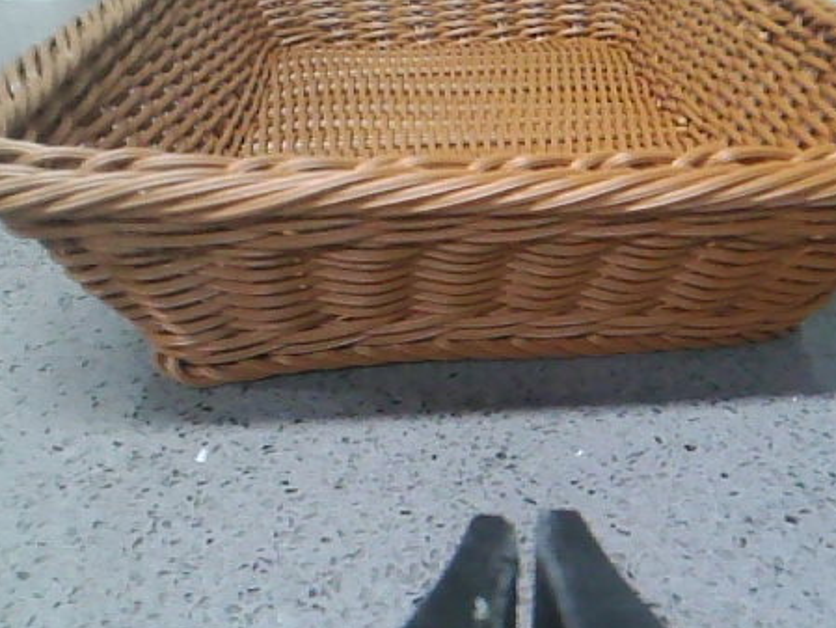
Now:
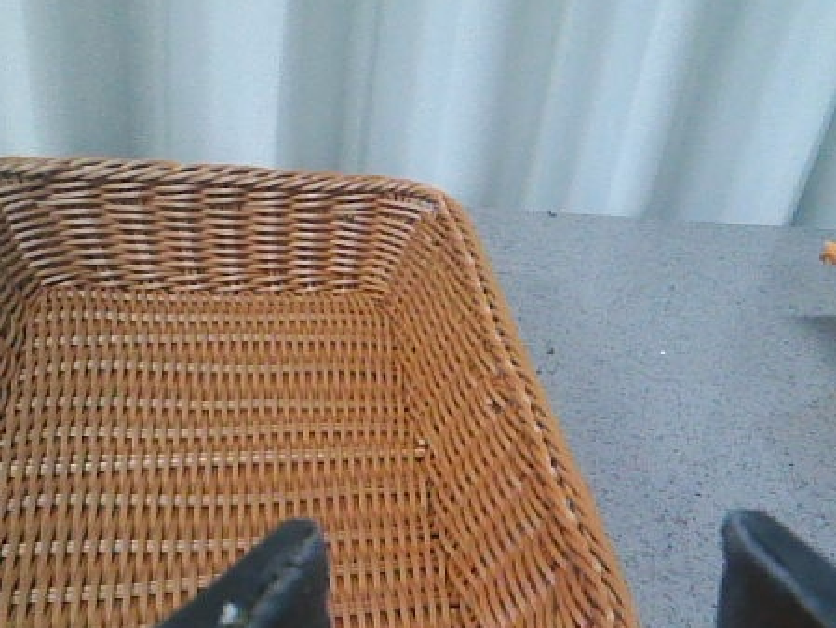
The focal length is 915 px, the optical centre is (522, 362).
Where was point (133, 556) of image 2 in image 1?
hidden
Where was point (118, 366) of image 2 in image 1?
[360, 87]
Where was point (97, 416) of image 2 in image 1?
[345, 115]
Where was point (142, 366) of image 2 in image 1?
[383, 87]
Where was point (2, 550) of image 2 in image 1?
hidden
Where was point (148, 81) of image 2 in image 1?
out of view
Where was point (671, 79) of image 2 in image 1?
out of view
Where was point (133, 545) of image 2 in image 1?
hidden
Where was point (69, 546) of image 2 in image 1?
hidden
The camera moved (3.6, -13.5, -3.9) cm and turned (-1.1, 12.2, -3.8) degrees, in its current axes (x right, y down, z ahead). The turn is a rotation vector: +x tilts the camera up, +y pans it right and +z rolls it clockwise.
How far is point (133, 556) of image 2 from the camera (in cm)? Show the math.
Same point in image 1: hidden, so can't triangulate
Depth ≈ 32.6 cm
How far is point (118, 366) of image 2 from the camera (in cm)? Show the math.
Same point in image 1: (360, 87)
Lens distortion: small
With the camera's turn undone = (360, 87) rotated by (1.1, -12.2, 3.8) degrees = (167, 32)
Disparity in y = 32 - 366 = -334 px
Pixels from centre = 32 - 362 = -330 px
Depth = (focal length * move down - pixels from centre * move ahead) / disparity = (915 * (-13.5) - (-330) * (-3.9)) / (-334) = (-12352.5 - 1287) / (-334) = -13639.5 / (-334) = 40.8 cm
